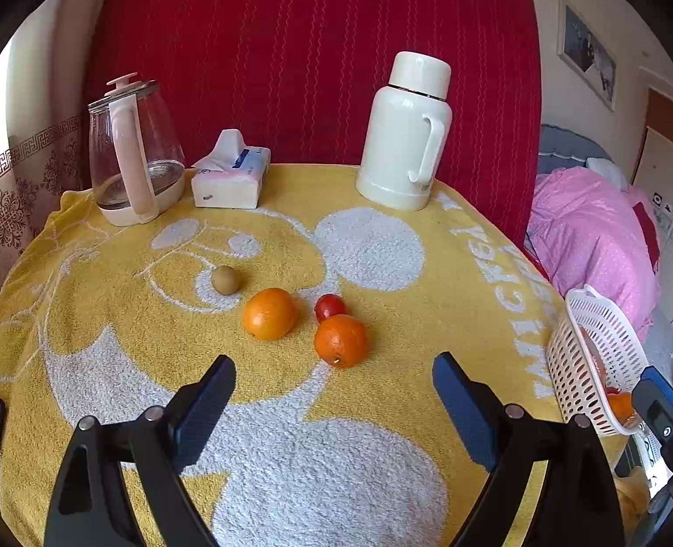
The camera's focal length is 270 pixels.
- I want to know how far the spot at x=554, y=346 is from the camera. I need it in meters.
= 0.197
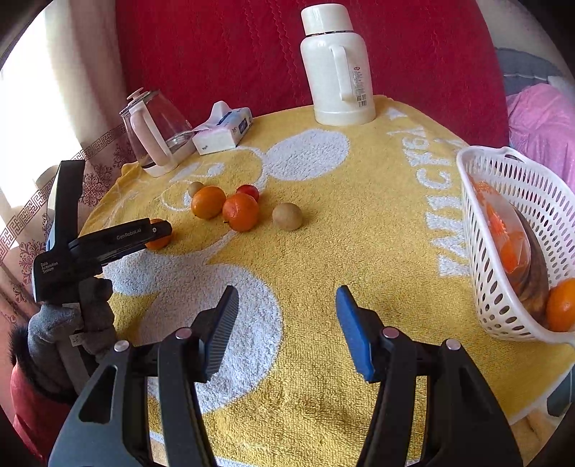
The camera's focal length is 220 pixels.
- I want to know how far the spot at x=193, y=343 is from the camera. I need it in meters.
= 0.073
